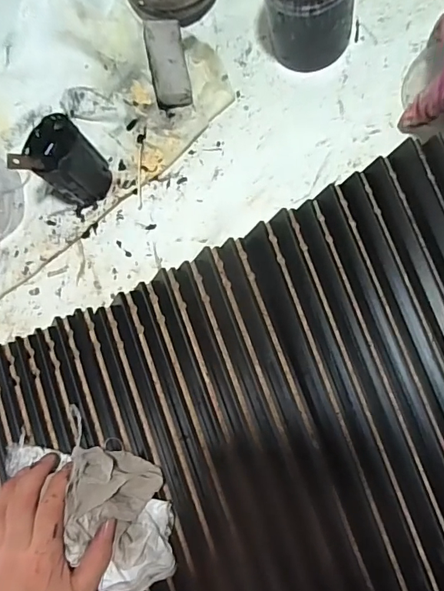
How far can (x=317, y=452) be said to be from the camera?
323 mm

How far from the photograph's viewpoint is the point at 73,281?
1.519ft

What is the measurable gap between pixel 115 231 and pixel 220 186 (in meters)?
0.118

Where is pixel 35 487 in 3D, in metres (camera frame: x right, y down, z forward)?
(-0.148, 0.155, 0.327)

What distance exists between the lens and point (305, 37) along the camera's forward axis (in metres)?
0.423

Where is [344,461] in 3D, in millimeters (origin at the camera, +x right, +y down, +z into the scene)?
(98, 134, 316)

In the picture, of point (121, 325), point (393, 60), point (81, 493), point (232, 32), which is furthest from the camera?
point (232, 32)

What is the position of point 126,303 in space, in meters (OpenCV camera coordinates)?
(-0.085, 0.012, 0.395)

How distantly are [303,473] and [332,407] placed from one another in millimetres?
59

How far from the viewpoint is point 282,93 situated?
46.1 centimetres

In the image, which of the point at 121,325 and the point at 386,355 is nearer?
the point at 386,355

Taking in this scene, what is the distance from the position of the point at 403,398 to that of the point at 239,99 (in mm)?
335

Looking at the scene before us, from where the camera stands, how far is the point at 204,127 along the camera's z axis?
1.518 feet

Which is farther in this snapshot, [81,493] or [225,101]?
[225,101]

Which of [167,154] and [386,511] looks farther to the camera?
[167,154]

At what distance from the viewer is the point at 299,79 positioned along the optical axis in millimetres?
459

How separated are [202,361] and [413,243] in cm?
19.9

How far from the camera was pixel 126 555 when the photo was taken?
314mm

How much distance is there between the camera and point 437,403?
0.312m

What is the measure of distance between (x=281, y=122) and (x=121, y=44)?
6.90 inches

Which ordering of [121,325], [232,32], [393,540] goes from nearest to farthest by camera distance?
[393,540], [121,325], [232,32]

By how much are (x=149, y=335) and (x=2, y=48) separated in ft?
1.270

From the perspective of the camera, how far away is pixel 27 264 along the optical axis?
471 mm
